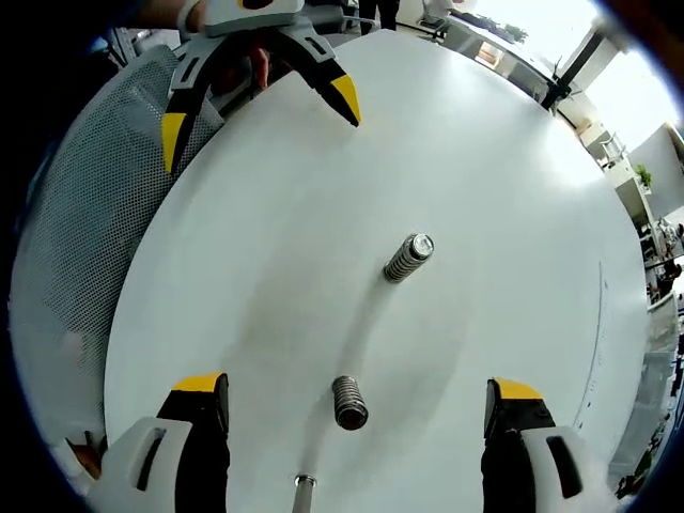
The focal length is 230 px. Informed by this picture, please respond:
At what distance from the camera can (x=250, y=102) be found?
7.94 inches

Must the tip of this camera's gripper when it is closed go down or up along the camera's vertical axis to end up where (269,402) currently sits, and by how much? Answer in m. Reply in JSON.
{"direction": "down", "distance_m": 0.031}

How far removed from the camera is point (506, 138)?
232 mm

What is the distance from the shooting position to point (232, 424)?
0.13 metres

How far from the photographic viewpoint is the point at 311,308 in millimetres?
154

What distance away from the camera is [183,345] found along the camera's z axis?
136 millimetres

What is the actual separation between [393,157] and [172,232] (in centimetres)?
21.6

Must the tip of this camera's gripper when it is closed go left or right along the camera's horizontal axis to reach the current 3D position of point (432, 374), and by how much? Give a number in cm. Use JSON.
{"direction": "right", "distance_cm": 5.7}

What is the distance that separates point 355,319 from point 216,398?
10.4cm

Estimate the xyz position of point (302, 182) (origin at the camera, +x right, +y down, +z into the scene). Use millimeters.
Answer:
(-40, -75, 177)

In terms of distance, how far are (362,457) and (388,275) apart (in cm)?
14.3

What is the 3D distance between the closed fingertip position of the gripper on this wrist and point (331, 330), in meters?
0.04

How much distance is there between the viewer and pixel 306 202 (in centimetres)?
17.2

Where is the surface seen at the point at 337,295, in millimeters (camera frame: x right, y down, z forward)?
(-9, 17, 158)

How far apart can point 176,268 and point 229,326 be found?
71mm

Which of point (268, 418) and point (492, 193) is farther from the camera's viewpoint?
point (492, 193)

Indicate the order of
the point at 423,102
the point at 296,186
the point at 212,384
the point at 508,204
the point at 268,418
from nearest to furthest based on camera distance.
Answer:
the point at 212,384
the point at 268,418
the point at 296,186
the point at 508,204
the point at 423,102

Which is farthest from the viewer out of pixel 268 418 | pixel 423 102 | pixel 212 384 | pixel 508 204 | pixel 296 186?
pixel 423 102

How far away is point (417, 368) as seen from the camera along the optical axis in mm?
150

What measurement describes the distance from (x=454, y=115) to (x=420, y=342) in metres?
0.28

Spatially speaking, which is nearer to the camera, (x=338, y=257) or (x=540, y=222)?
(x=338, y=257)

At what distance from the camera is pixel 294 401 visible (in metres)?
0.14

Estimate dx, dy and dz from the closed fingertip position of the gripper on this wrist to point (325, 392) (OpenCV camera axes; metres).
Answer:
(-0.021, 0.022, 0.015)

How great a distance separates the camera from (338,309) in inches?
6.12

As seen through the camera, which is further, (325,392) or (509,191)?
(509,191)

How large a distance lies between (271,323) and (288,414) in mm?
68

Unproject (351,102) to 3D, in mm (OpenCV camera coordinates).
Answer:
(0, -142, 152)
